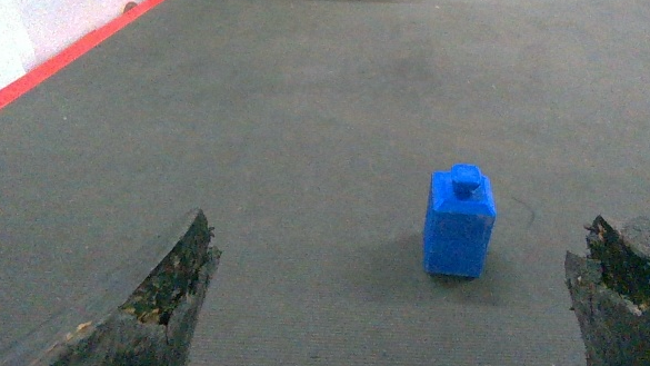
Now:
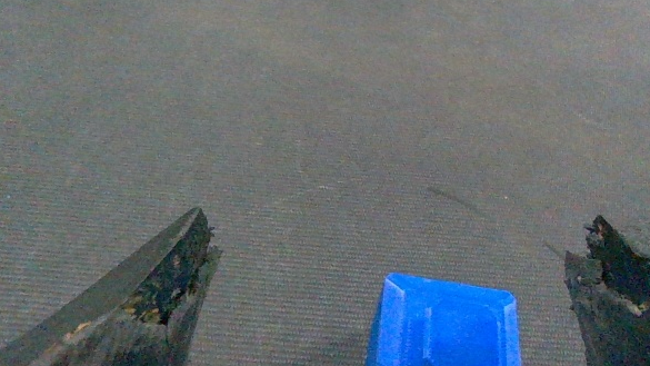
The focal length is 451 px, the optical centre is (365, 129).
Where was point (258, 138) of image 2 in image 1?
[347, 157]
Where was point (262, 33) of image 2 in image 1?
[336, 111]
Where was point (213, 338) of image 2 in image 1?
[346, 234]
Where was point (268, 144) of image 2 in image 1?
[353, 159]
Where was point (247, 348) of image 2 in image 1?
[363, 238]
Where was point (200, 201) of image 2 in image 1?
[323, 184]
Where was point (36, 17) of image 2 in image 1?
[202, 106]
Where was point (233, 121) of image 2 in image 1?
[331, 150]
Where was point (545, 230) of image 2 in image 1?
[512, 192]
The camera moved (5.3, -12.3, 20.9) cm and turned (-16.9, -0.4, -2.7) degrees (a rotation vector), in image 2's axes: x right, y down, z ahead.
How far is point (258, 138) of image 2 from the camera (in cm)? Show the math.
Match in image 1: (347, 157)
Lens distortion: small
Corrected for the turn = (347, 157) rotated by (16.9, 0.4, 2.7) degrees = (352, 21)
Disparity in y = 21 - 138 = -117 px
Pixels from centre = 21 - 129 = -108 px
Depth = (focal length * move down - pixels from centre * move ahead) / disparity = (451 * (-12.3) - (-108) * 20.9) / (-117) = (-5547.3 - (-2257.2)) / (-117) = -3290.1 / (-117) = 28.1 cm
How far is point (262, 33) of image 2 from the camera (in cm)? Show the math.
Match in image 1: (336, 111)
Lens distortion: small
Corrected for the turn = (336, 111) rotated by (16.9, 0.4, 2.7) degrees = (342, -29)
Disparity in x = 342 - 262 = 80 px
Pixels from centre = 342 - 365 = -23 px
Depth = (focal length * move right - pixels from centre * move ahead) / disparity = (451 * 5.3 - (-23) * 20.9) / 80 = (2390.3 - (-480.7)) / 80 = 2871 / 80 = 35.9 cm
